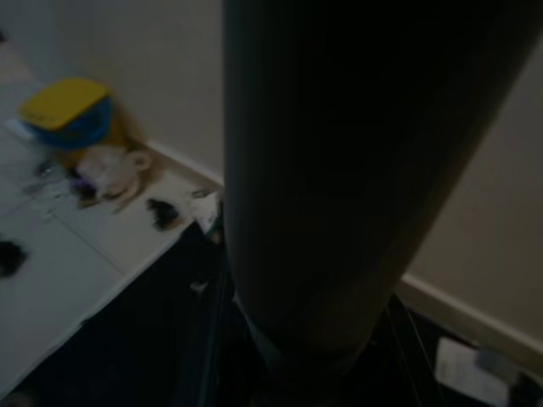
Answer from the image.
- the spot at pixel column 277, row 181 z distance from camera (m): 0.051
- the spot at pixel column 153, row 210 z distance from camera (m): 1.055
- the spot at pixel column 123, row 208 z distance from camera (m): 1.110
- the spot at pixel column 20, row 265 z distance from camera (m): 0.983
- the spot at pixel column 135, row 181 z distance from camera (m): 1.139
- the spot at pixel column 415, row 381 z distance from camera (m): 0.060
